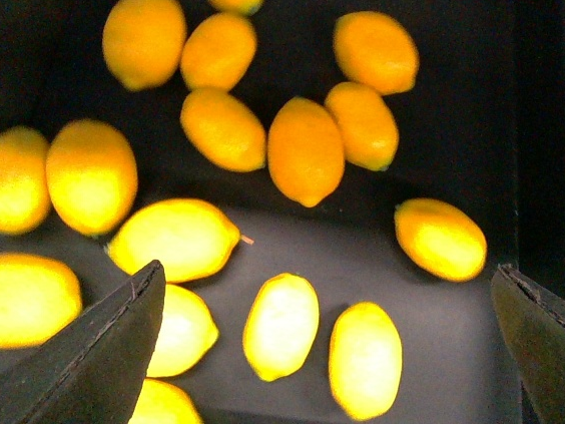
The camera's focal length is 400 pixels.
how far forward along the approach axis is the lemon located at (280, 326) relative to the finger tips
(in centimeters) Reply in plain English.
The forward distance from the fingertips along the gripper's axis to the lemon located at (280, 326) is 11.4 centimeters.
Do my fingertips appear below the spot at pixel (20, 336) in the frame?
No.
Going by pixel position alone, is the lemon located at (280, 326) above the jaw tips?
No.
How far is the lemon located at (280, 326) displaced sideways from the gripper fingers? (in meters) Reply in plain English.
The side-to-side move that centers the gripper on the lemon located at (280, 326) is 0.019 meters to the left.
